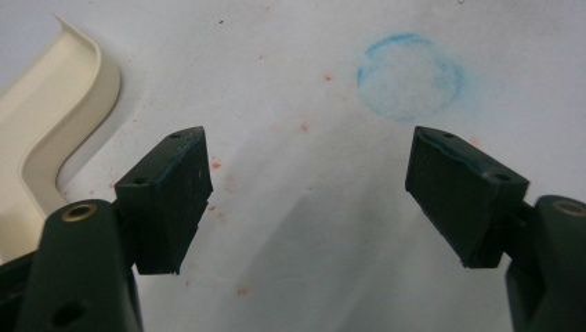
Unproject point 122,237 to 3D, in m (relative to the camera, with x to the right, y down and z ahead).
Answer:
(-0.039, 0.017, 0.069)

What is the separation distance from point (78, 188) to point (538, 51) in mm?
230

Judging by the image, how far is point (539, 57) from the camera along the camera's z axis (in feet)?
0.411

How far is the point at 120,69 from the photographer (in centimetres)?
18.9

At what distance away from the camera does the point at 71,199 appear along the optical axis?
0.514ft

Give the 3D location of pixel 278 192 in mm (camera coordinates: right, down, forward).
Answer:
(-6, 12, 130)

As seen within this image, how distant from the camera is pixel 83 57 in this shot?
0.198 meters

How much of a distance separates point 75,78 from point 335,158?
182mm

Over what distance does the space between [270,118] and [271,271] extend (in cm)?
7.1

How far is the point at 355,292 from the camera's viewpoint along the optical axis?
0.108 m

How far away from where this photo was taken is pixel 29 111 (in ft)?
0.635

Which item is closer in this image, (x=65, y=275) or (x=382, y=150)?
(x=65, y=275)

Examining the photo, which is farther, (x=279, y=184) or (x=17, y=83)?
(x=17, y=83)

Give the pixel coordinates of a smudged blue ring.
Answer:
(412,76)

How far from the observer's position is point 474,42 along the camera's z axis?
0.135 m

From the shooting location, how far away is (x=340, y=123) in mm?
136

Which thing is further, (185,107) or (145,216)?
(185,107)

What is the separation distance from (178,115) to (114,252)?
113mm
